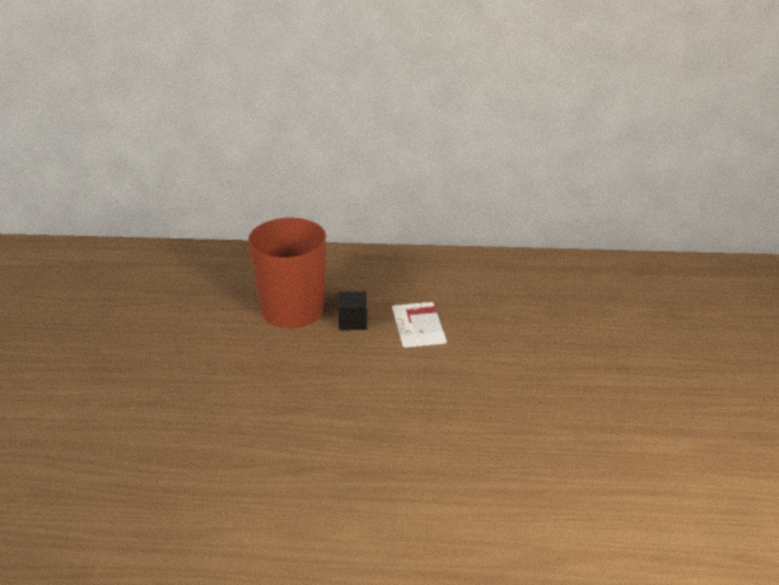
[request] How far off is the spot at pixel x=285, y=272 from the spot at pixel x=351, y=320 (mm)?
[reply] 106 millimeters
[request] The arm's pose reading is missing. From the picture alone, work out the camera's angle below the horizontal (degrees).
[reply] 35°
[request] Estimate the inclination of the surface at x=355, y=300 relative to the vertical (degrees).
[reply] 90°
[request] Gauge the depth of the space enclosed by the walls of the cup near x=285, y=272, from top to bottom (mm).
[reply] 106 millimeters
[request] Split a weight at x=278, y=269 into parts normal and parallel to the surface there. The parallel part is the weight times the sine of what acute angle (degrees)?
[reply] 86°
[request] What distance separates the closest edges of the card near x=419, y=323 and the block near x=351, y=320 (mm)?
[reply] 34 millimeters
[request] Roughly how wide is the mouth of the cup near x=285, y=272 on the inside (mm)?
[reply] 90 millimeters
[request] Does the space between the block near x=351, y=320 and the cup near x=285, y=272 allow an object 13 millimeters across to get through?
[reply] yes
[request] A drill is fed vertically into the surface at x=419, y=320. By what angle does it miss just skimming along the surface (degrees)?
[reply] 90°
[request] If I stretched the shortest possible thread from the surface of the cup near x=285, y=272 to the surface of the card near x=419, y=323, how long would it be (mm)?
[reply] 88 millimeters
